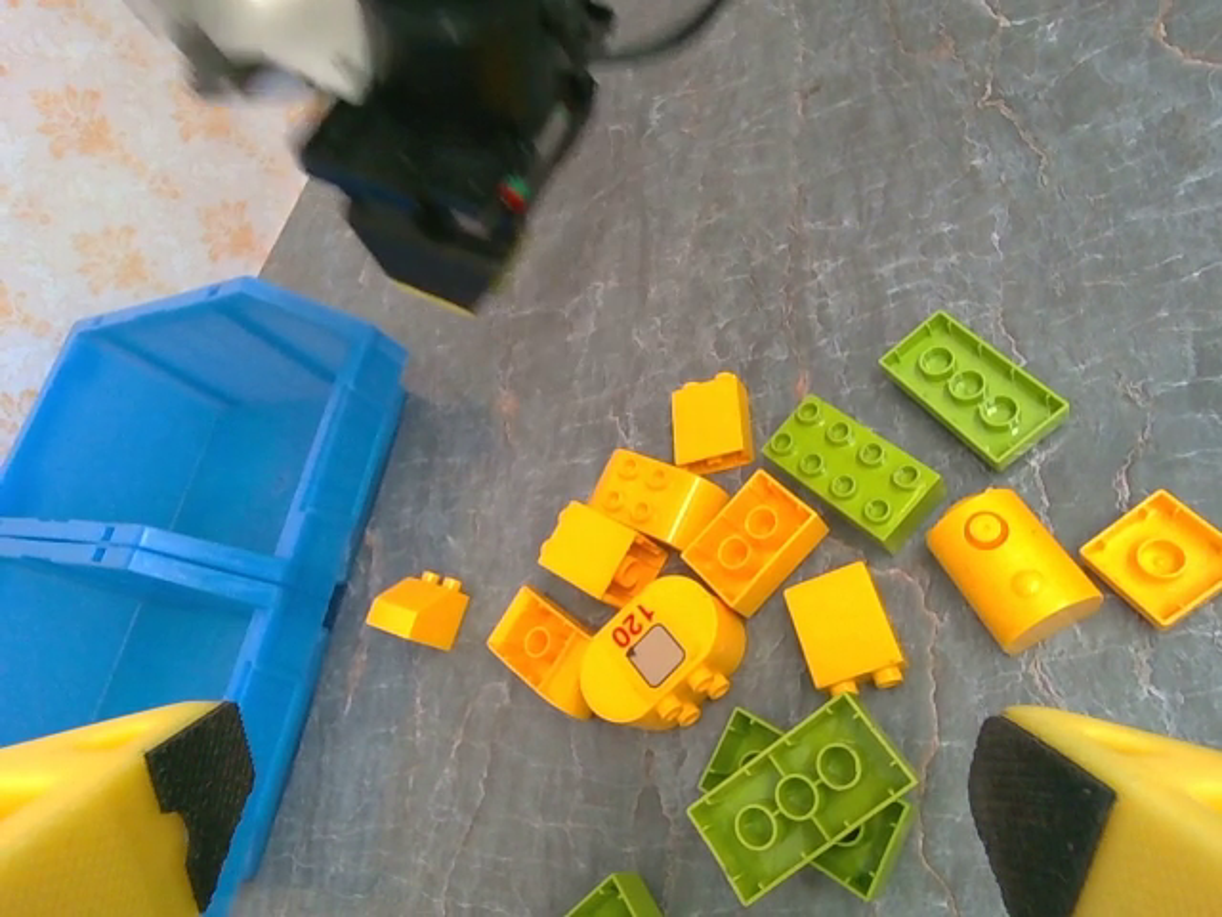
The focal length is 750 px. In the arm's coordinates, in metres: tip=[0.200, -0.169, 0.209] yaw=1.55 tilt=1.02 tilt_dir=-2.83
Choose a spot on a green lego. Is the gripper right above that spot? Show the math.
Green lego: at (833, 772)
Going straight down, the gripper lands at: (878, 806)
Error right in the image ≈ -0.012 m
Error up in the image ≈ 0.010 m
Image right, in the arm's axes = (cos(yaw), sin(yaw)) = (cos(1.55), sin(1.55)) = (0.021, 1.000)
Image up, in the arm's axes = (-sin(yaw), cos(yaw)) = (-1.000, 0.021)
Move = error right × image right + error up × image up = -0.012 × (0.021, 1.000) + 0.010 × (-1.000, 0.021) = (-0.010, -0.012) m
New position = tip + move = (0.200, -0.169) + (-0.010, -0.012) = (0.190, -0.181) m
Length of the move = √((-0.010)² + (-0.012)²) = 0.016 m
Lined up (within 0.02 m)? 0.016 < 0.02, so yes
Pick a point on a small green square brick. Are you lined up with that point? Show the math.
Small green square brick: at (860, 860)
Going straight down, the gripper lands at: (878, 806)
Error right in the image ≈ -0.013 m
Error up in the image ≈ -0.014 m
Image right, in the arm's axes = (cos(yaw), sin(yaw)) = (cos(1.55), sin(1.55)) = (0.021, 1.000)
Image up, in the arm's axes = (-sin(yaw), cos(yaw)) = (-1.000, 0.021)
Move = error right × image right + error up × image up = -0.013 × (0.021, 1.000) + (-0.014) × (-1.000, 0.021) = (0.014, -0.013) m
New position = tip + move = (0.200, -0.169) + (0.014, -0.013) = (0.214, -0.182) m
Length of the move = √(0.014² + (-0.013)²) = 0.019 m
Lined up (within 0.02 m)? 0.019 < 0.02, so yes
